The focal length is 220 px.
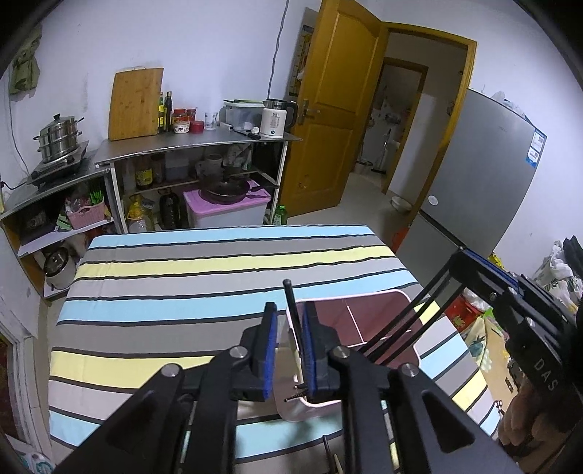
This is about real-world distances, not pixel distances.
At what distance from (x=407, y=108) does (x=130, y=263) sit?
3.924 m

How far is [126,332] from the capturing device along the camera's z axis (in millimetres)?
251

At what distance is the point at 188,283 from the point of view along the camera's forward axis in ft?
1.157

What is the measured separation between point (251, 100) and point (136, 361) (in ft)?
4.922

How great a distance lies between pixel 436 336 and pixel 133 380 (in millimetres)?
512

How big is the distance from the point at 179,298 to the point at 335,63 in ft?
5.462

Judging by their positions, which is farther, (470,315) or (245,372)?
(470,315)

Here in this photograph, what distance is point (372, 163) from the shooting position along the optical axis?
344.7 cm

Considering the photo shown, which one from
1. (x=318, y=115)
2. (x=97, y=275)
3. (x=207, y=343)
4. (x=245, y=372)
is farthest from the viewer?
(x=318, y=115)

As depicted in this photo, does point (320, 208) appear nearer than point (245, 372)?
No

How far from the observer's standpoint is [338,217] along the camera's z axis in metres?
2.060

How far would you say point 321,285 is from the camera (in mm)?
409

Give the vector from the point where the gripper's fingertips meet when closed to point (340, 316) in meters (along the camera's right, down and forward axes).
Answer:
(0.058, 0.037, 0.103)

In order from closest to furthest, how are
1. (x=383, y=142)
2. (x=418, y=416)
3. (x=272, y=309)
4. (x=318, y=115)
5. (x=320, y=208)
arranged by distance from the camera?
1. (x=418, y=416)
2. (x=272, y=309)
3. (x=318, y=115)
4. (x=320, y=208)
5. (x=383, y=142)

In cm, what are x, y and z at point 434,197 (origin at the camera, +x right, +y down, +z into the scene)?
(76.8, -27.9, 97.9)

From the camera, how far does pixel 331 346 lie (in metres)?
0.083

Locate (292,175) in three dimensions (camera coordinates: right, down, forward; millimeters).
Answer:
(30, -551, 1591)

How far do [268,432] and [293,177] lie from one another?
5.255ft

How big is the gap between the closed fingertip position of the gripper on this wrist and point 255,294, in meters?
0.244

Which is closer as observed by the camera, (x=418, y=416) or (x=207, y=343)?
(x=418, y=416)

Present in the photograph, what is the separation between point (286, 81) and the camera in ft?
4.533

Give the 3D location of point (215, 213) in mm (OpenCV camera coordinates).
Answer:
(-422, -216, 1245)

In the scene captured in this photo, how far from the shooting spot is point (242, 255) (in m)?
0.443

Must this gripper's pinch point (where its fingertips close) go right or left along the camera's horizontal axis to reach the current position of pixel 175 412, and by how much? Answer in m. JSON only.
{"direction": "left", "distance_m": 0.034}

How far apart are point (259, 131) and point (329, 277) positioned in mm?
1106

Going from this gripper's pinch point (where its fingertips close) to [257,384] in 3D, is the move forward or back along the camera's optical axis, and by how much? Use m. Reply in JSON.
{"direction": "back", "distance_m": 0.064}

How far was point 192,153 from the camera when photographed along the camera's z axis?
1264 millimetres
